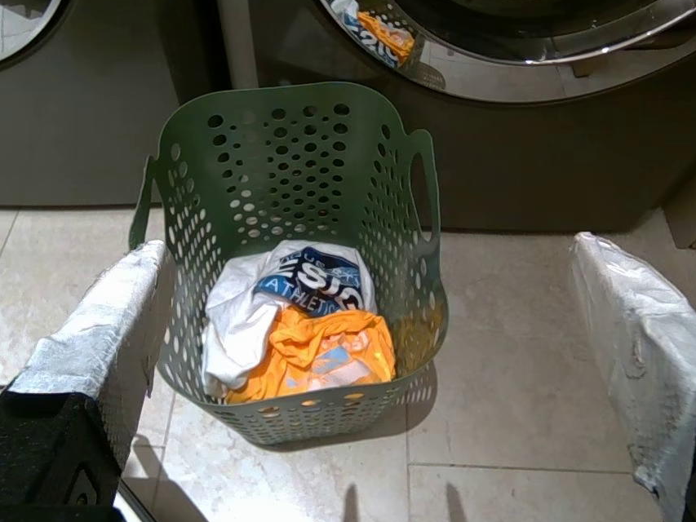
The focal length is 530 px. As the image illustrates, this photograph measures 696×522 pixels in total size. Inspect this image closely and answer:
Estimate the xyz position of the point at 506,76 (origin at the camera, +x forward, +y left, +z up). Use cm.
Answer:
(61.4, -17.9, 21.1)

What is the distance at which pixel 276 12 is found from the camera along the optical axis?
1.888 ft

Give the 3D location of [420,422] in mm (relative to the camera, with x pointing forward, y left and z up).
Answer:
(738, -100, -227)

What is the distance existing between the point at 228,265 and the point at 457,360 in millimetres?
363

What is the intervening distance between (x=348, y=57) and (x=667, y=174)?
0.501 metres

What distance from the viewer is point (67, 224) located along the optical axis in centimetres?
87.8

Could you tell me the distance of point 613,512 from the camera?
2.272 feet

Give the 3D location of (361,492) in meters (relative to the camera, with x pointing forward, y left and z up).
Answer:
(0.688, -0.017, -0.305)

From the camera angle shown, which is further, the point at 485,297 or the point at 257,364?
the point at 485,297

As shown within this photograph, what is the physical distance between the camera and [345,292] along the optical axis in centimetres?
67.2

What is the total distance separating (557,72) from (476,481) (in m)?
0.520

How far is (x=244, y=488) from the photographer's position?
26.79 inches

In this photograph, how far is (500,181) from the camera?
0.787 m

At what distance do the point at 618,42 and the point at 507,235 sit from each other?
0.378 m

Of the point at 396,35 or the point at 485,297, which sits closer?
the point at 396,35

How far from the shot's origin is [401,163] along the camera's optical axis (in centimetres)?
60.9

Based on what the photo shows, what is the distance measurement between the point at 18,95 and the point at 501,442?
0.799m

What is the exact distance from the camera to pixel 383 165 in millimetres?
682

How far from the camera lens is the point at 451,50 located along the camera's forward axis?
588 mm

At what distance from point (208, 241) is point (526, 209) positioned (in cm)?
49.1
